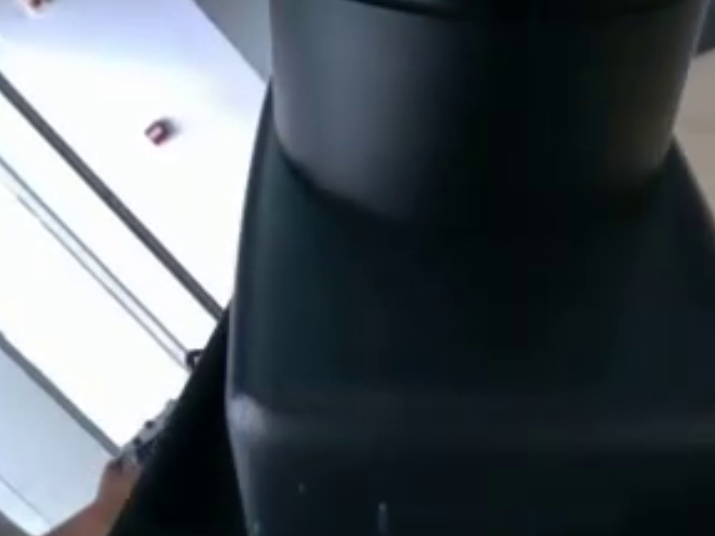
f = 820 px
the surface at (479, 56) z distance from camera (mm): 56
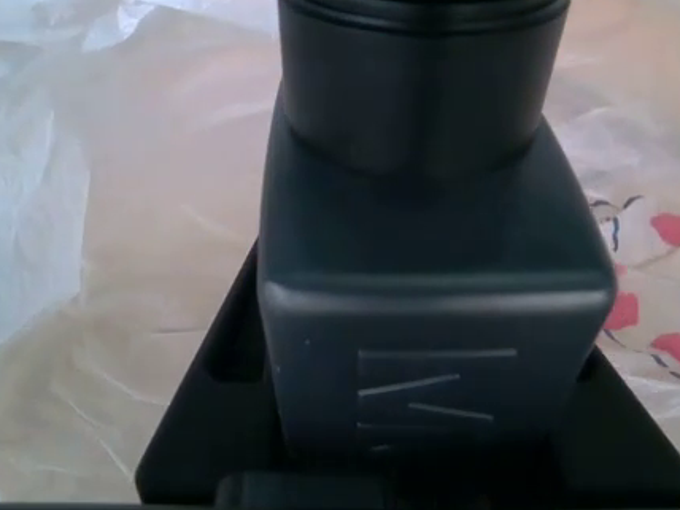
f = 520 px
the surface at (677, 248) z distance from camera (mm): 187
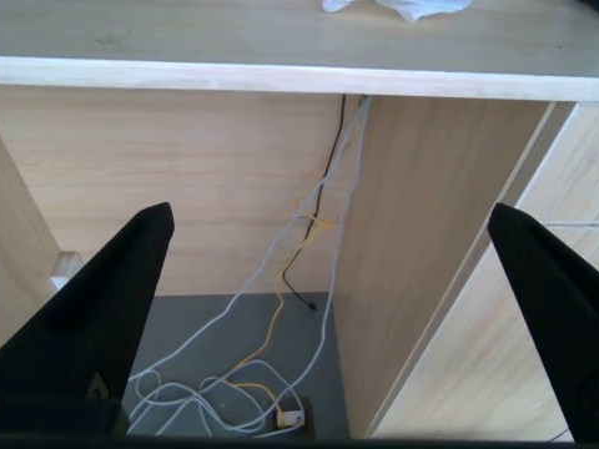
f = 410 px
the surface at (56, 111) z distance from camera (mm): 772
